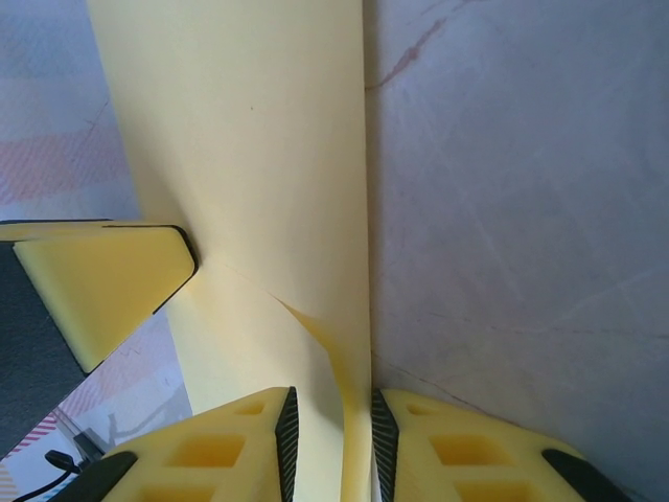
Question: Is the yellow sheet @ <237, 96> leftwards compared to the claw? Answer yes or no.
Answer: Yes

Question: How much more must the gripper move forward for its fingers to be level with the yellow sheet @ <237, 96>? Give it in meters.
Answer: 0.024 m

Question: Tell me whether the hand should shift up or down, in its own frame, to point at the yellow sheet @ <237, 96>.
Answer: Up

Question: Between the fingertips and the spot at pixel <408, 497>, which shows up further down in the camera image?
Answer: The spot at pixel <408, 497>

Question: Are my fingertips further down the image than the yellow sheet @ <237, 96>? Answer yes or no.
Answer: Yes

